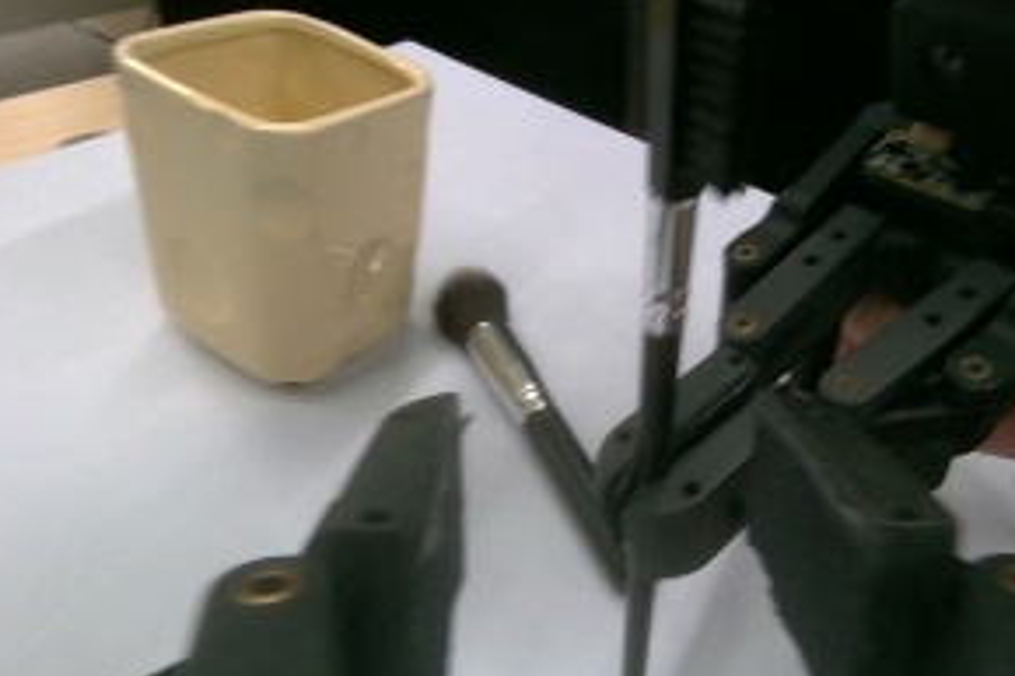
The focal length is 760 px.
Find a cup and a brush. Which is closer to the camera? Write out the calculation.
Cup: at (278, 187), depth ≈ 22.9 cm
Brush: at (656, 338), depth ≈ 11.3 cm
Comparison: 11.3 < 22.9
Answer: brush
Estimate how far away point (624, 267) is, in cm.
40.1
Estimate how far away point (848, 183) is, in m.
0.173
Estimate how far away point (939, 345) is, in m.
0.139
